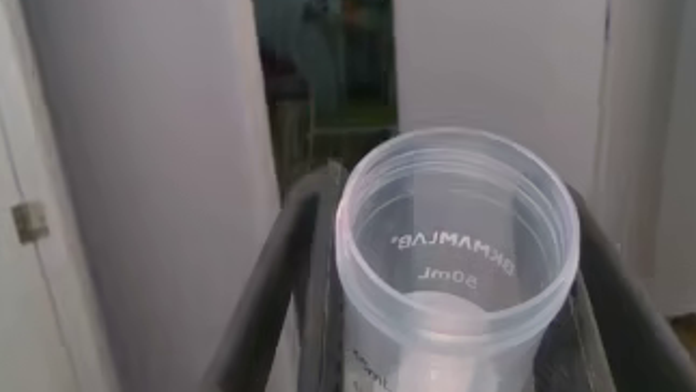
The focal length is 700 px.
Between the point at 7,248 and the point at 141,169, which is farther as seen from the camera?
the point at 141,169

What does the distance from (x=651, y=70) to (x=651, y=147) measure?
0.706 ft

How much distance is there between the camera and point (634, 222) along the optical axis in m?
1.63

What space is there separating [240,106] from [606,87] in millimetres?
753

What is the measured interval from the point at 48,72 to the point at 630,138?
1128mm

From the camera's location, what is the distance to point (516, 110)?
4.355 ft

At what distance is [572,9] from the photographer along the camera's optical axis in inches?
49.29

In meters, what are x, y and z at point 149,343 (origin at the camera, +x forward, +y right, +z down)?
(1.076, -0.303, 0.227)

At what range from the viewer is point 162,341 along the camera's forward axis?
106.8 centimetres

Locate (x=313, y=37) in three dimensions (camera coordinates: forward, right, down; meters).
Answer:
(3.435, -0.163, -0.764)

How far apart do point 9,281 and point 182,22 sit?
14.18 inches

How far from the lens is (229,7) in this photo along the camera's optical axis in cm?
84.1

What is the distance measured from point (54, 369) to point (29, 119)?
0.957 ft

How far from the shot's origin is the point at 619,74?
1329 mm

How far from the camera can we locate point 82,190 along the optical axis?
38.89 inches

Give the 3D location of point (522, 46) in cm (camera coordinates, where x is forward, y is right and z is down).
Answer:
(127.6, 31.9, -27.2)

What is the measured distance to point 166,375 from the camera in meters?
1.09

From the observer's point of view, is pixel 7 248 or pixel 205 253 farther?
pixel 205 253

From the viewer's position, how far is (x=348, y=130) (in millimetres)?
2487

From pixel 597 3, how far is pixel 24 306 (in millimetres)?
1044
